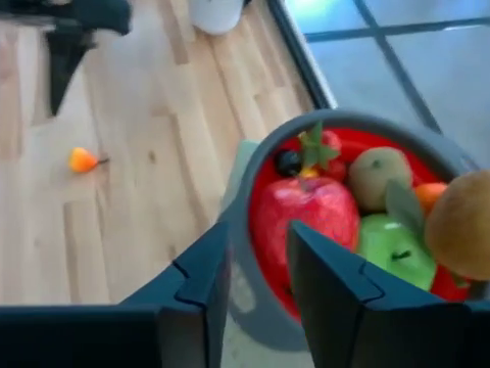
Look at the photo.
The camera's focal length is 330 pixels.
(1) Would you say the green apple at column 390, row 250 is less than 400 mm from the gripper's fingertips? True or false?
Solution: true
